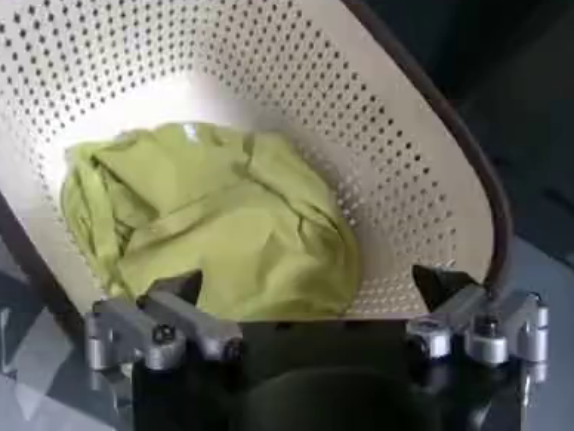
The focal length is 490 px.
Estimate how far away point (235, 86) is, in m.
0.531
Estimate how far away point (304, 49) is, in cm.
45.8
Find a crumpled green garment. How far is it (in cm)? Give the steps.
Position in the image: (209, 219)
Edges: (62, 200), (355, 240)
Span in the image = sqrt((355 - 62)^2 + (240 - 200)^2) = 296 px
Actual span ≈ 28.6 cm
Distance = focal length * actual span / span in the image = 490 * 28.6 / 296 = 47.3 cm
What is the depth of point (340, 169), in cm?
49.5
